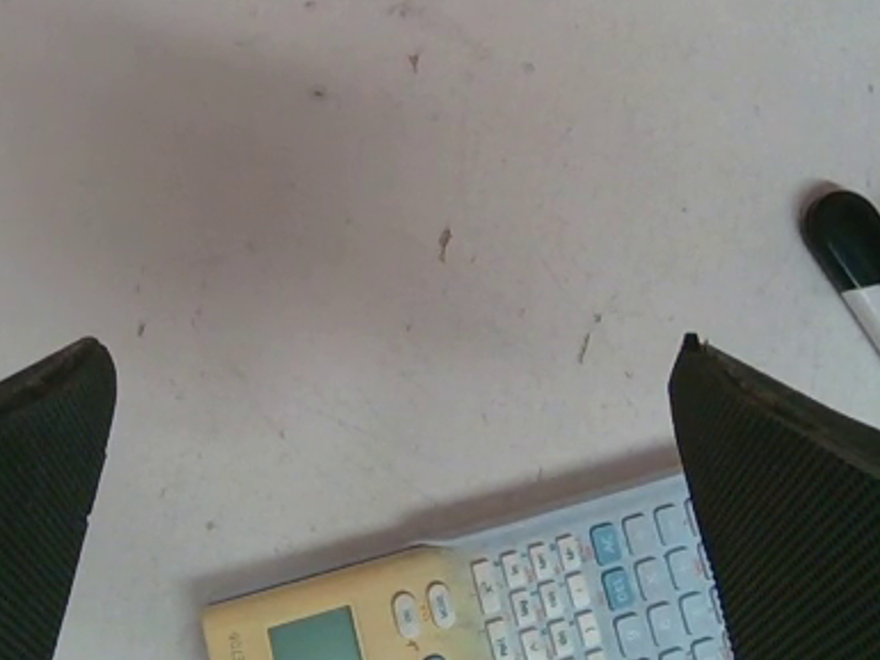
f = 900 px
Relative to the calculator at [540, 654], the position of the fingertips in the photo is higher.
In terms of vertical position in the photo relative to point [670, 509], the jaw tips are further up.
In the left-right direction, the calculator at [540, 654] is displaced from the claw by 41 millimeters to the right.
